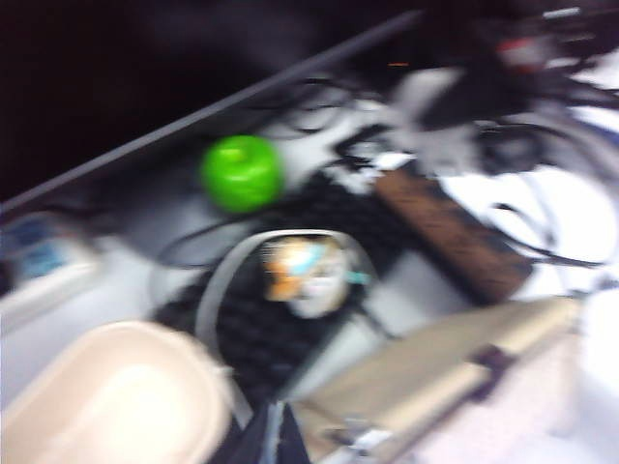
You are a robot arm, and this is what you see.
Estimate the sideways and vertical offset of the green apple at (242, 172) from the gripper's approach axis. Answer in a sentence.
To center the green apple at (242, 172) on the tool axis, the gripper moves 6.9 centimeters to the left and 7.8 centimeters down.

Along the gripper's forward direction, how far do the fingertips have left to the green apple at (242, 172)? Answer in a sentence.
To be level with the green apple at (242, 172), the gripper must still advance 34.2 centimeters.

